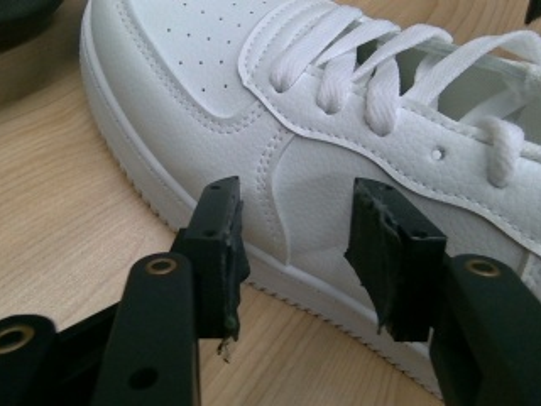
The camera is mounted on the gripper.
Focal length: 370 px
Can you tell how far the spot at pixel (200, 291) is from the camera? A rough figure will do. ~7 centimeters.
What depth would a depth sensor at the camera report for the spot at pixel (202, 186)? A rough figure will do. ~11 centimeters.
From where this photo was taken, how far away is the spot at pixel (193, 339)? A rough figure will do. ~5 centimeters.
